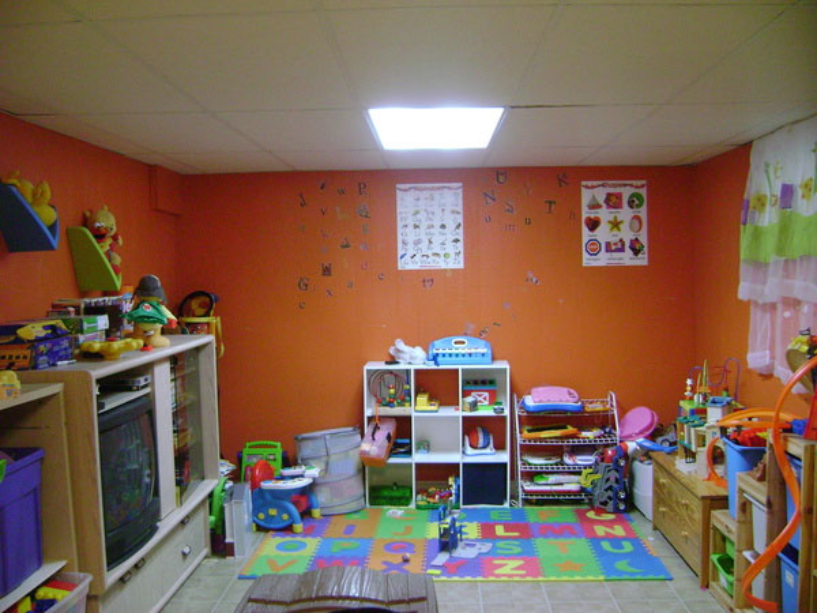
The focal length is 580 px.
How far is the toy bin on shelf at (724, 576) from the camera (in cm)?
283.2
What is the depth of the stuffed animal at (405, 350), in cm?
408.6
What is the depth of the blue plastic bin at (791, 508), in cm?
233.4
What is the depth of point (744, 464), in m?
2.766
